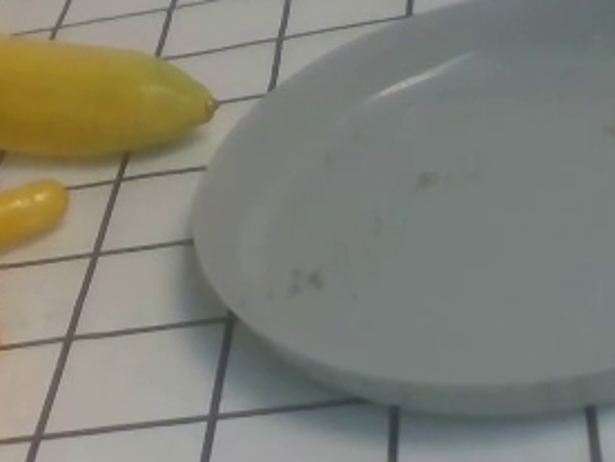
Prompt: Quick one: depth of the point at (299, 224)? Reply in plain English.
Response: Along the camera's viewing axis, the point at (299, 224) is 0.406 metres out.

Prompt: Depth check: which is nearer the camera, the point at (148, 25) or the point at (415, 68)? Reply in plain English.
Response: The nearer to the camera, of the point at (148, 25) and the point at (415, 68), is the point at (415, 68).

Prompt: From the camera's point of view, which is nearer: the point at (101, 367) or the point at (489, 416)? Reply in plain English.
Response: In the comparison between the point at (101, 367) and the point at (489, 416), the closer to the camera is the point at (489, 416).

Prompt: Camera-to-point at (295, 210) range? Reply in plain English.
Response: Relative to the camera, the point at (295, 210) sits at a depth of 0.412 metres.

